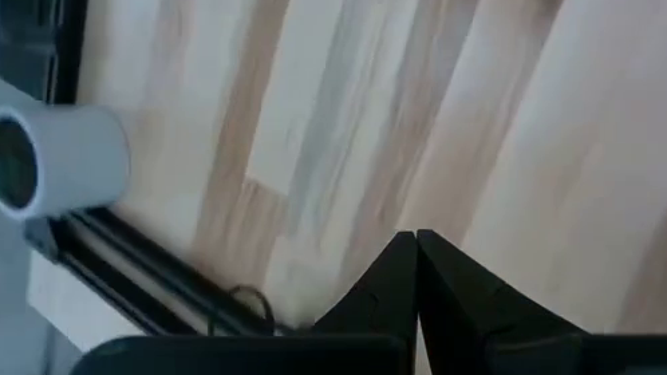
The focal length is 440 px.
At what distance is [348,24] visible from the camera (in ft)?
0.942

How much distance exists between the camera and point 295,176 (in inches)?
12.95

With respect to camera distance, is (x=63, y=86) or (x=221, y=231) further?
(x=63, y=86)

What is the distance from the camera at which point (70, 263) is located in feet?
1.525

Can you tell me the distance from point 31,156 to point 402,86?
12.33 inches

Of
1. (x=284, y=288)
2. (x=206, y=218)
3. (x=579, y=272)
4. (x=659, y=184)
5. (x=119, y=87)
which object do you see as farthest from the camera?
(x=119, y=87)

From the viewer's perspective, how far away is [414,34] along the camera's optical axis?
264 millimetres

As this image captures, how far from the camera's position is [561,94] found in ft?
0.742

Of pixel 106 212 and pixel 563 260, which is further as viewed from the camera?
pixel 106 212

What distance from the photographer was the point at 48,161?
1.220ft

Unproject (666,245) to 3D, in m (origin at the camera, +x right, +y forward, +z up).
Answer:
(0.174, 0.211, -0.031)

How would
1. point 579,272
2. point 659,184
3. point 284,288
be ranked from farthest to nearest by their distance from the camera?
point 284,288
point 579,272
point 659,184

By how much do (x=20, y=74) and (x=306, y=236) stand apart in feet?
1.146

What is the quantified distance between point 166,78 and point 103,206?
0.160m

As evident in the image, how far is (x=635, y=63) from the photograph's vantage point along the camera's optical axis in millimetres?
206

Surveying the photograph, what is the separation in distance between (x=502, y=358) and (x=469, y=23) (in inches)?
9.27

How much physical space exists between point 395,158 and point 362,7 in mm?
102

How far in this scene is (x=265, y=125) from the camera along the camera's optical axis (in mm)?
336

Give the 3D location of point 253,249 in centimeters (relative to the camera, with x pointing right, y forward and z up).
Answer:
(-6.4, 36.2, -5.1)

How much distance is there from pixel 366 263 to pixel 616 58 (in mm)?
198

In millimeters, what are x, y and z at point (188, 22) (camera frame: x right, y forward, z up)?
(-118, 362, 136)

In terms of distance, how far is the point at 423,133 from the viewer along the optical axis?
27.1 centimetres

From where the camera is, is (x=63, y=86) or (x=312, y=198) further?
(x=63, y=86)
